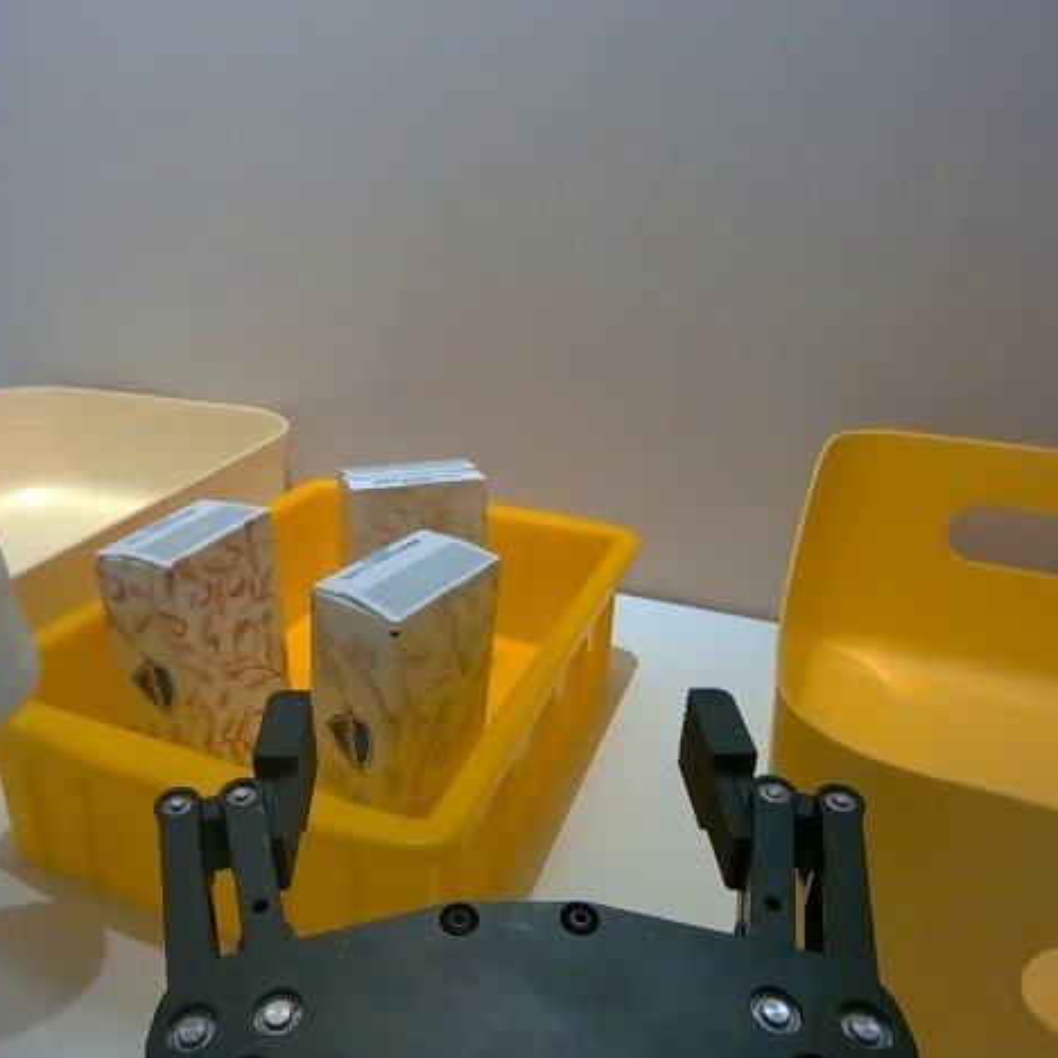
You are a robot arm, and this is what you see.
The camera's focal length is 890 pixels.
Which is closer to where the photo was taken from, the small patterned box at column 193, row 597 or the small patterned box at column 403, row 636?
The small patterned box at column 403, row 636, I think.
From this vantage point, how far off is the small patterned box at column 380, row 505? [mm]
I'd say 376 mm.
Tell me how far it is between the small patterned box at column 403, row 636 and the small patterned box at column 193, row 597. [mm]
Roughly 87 mm in a straight line.
